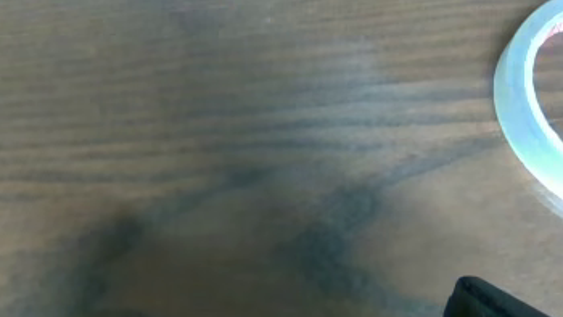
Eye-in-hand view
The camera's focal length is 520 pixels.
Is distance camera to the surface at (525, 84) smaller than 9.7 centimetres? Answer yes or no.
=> No
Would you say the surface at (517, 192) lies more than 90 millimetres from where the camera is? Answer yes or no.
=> Yes
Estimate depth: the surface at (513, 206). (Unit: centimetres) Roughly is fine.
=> ~20 centimetres
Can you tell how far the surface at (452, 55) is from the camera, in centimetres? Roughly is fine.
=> ~22 centimetres
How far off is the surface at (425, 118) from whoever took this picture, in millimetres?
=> ~208 millimetres
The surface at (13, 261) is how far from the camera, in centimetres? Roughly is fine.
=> ~18 centimetres
